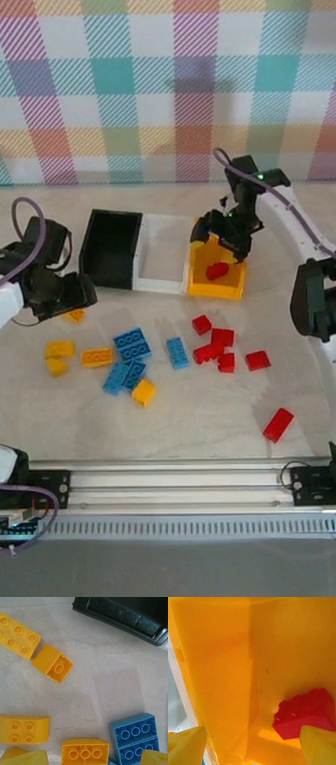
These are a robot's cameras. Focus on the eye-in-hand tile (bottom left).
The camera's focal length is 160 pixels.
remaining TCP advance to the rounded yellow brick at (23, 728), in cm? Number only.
9.1

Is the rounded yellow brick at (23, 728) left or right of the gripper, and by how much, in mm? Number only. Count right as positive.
-85

